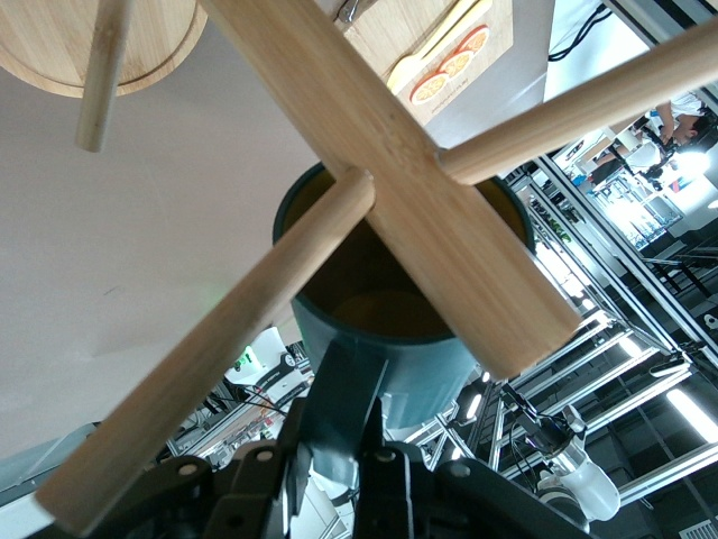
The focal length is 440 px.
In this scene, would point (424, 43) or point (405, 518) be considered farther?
point (424, 43)

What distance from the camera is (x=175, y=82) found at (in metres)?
0.345

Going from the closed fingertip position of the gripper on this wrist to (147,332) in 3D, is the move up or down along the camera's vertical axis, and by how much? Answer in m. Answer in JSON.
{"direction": "down", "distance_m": 0.037}

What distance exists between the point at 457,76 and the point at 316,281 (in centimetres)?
53.0

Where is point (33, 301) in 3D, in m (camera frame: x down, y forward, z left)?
(0.029, 0.465, 0.356)

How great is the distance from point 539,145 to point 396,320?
0.420 ft

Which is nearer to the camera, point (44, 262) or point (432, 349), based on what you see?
point (432, 349)

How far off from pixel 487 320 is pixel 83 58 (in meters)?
0.311

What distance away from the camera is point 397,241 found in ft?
0.318

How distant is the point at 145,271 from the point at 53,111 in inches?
11.32

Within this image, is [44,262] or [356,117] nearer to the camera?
[356,117]

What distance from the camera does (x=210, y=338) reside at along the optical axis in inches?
2.83

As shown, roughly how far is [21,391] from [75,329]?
0.152 metres

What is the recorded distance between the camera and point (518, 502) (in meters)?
0.097

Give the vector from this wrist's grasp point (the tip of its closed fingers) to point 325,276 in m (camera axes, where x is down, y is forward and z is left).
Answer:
(-0.061, 0.028, 0.006)

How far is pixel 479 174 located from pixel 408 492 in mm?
73

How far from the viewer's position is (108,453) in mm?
61

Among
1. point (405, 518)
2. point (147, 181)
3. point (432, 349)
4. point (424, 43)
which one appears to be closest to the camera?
point (405, 518)

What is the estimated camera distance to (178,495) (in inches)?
4.06

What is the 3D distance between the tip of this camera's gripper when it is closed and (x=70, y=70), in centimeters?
28.2

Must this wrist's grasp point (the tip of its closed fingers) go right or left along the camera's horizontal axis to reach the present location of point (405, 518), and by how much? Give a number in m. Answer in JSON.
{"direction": "right", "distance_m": 0.019}

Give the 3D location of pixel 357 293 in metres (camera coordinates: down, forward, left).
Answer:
(0.009, 0.209, 0.002)

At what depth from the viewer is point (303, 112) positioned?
102mm

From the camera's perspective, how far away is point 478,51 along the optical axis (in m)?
0.590

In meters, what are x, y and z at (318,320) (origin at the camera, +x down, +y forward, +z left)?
(0.013, 0.126, 0.013)

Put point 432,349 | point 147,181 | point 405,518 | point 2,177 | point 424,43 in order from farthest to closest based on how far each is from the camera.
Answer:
point 424,43, point 147,181, point 2,177, point 432,349, point 405,518

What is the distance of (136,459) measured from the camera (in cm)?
6.4
